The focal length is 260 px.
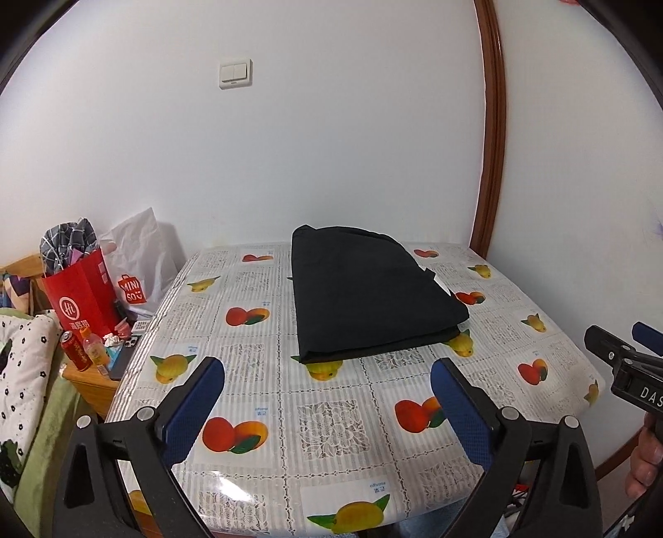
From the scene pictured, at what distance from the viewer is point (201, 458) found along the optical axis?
0.706 feet

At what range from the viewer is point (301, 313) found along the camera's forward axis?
0.383 meters

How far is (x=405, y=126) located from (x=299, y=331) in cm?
63.7

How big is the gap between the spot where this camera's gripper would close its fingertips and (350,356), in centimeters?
25.5

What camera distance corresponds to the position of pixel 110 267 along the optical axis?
1.771 ft

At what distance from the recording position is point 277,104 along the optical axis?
1.773ft

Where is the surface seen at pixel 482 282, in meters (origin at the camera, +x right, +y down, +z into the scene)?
(0.395, -0.007, 0.559)

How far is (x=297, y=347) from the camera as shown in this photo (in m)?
0.392

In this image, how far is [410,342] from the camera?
0.388 m

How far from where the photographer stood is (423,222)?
760 mm

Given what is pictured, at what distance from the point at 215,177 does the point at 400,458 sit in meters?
0.739

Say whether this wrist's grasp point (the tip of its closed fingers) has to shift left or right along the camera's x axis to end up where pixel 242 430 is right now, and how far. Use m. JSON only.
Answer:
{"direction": "left", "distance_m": 0.101}

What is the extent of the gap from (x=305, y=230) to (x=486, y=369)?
506mm

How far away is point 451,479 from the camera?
0.638 ft

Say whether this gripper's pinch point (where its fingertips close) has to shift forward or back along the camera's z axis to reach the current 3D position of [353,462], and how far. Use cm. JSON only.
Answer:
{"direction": "forward", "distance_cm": 10.0}

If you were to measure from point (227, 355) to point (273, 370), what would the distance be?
0.080m

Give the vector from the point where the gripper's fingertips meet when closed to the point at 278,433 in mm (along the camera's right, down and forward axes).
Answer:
(-56, 141, 131)

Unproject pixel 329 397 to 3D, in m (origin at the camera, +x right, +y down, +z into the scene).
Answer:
(0.004, 0.147, 0.310)

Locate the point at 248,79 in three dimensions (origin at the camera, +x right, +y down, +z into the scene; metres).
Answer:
(-0.206, -0.544, 0.484)

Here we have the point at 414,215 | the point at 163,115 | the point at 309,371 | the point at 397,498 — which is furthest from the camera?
the point at 414,215

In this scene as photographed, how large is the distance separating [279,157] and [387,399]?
0.621 m

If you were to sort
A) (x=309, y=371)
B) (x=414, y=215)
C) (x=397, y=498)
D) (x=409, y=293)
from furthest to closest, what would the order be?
1. (x=414, y=215)
2. (x=409, y=293)
3. (x=309, y=371)
4. (x=397, y=498)

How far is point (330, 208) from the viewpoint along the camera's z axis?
708mm

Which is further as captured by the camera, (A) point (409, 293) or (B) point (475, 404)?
(A) point (409, 293)

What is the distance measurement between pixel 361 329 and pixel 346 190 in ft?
1.540

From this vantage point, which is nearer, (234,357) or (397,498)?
(397,498)
